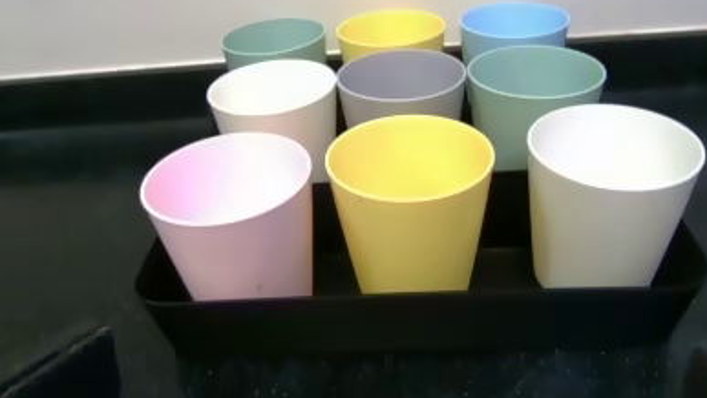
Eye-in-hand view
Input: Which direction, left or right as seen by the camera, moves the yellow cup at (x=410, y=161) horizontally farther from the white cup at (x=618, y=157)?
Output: left
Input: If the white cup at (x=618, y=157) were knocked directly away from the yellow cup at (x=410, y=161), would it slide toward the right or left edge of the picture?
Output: right
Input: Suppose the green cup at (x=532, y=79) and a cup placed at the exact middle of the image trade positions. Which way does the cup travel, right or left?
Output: right
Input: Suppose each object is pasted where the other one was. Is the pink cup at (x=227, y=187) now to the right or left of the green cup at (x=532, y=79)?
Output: right
